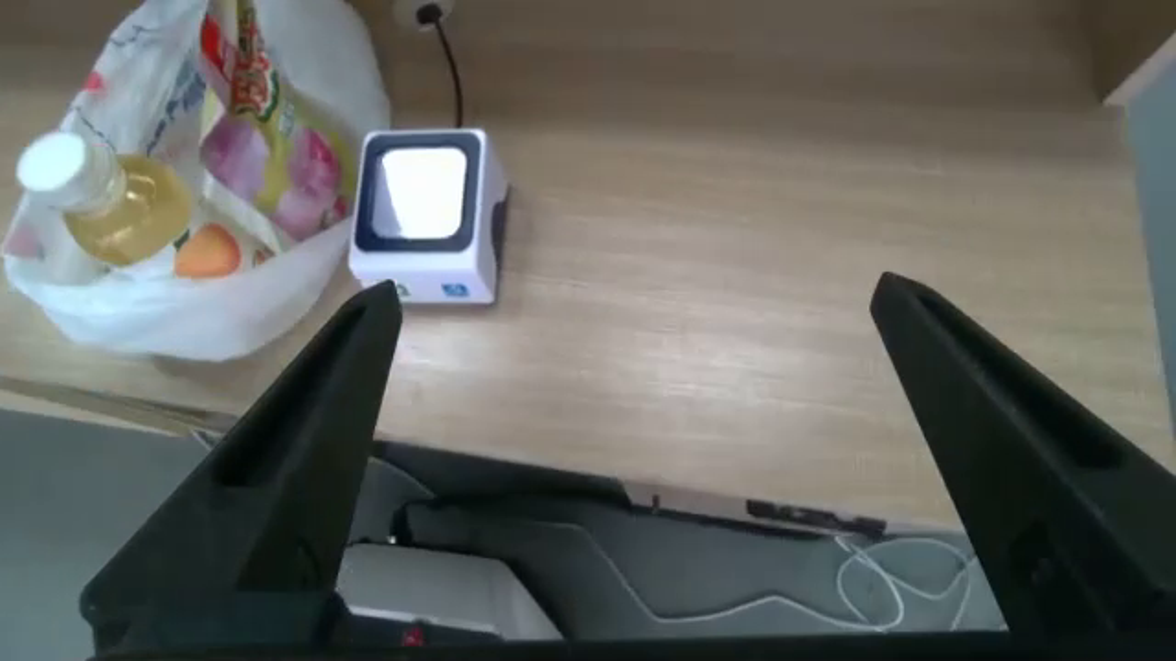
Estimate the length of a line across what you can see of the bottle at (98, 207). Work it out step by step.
Physical span ≈ 5.6 cm
Endpoints: (83, 247), (118, 154)
Apparent span = √((118 - 83)² + (247 - 154)²) = 99 px
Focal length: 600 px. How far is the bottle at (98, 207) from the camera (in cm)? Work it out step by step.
Depth = focal length × physical span / apparent span = 600 × 5.6 / 99 = 33.9 cm
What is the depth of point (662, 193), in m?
0.46
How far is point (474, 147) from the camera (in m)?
0.42
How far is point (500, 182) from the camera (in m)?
0.45
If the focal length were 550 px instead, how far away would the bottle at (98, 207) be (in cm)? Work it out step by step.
Depth = focal length × physical span / apparent span = 550 × 5.6 / 99 = 31.1 cm
